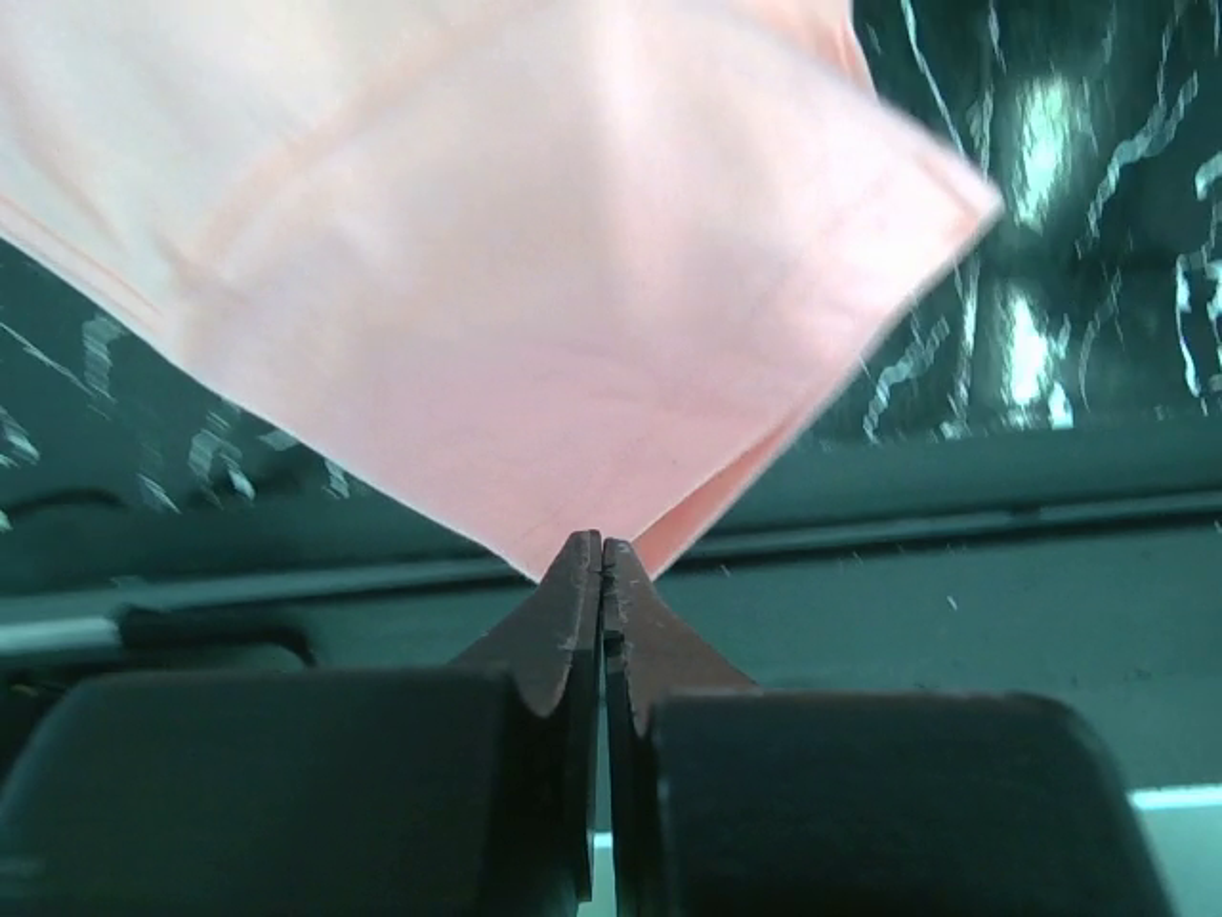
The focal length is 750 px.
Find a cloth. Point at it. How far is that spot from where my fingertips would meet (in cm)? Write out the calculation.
Where the fingertips would meet: at (604, 562), depth ≈ 14.9 cm
Cloth: at (548, 258), depth ≈ 22.2 cm
Forward = object depth − fingertip depth = 22.2 − 14.9 = 7.3 cm
Right of the fingertips ≈ -1.7 cm
Down from the fingertips ≈ -8.1 cm
Distance = √(forward² + right² + down²) = √(7.3² + (-1.7)² + (-8.1)²) = 11.0 cm
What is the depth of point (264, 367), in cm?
23.6
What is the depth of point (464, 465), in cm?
24.8
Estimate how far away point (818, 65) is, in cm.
20.2
